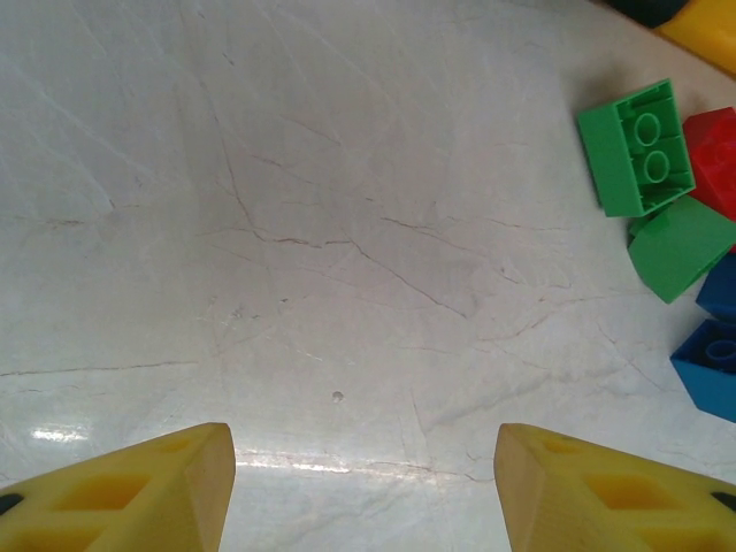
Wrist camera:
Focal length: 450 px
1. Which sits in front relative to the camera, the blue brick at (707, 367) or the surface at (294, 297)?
surface at (294, 297)
